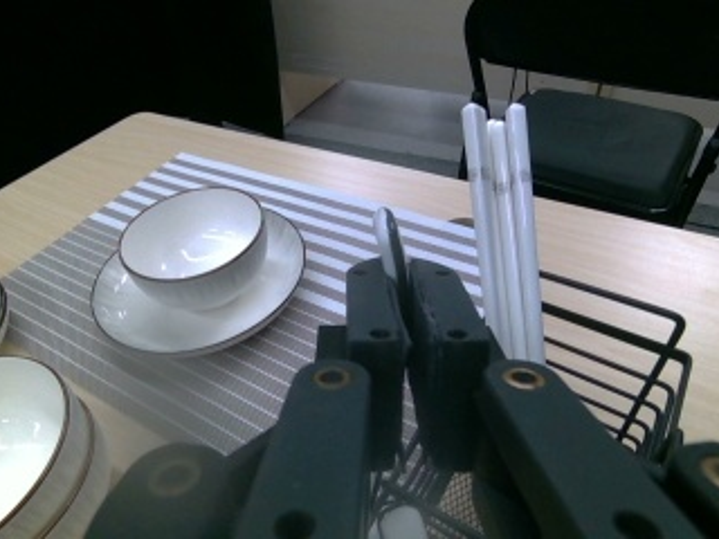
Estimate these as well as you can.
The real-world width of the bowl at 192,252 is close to 114mm.
